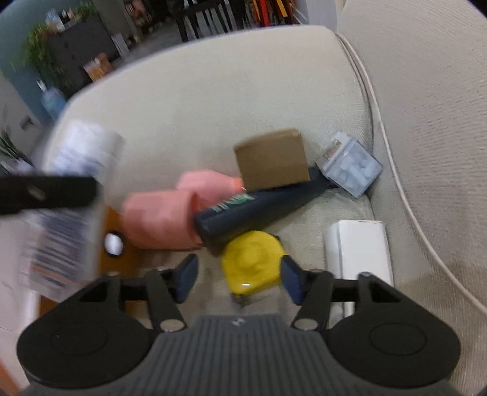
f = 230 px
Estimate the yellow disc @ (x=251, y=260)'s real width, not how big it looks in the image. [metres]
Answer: I'd put it at 0.05 metres.
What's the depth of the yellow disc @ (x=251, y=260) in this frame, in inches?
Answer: It's roughly 7 inches from the lens.
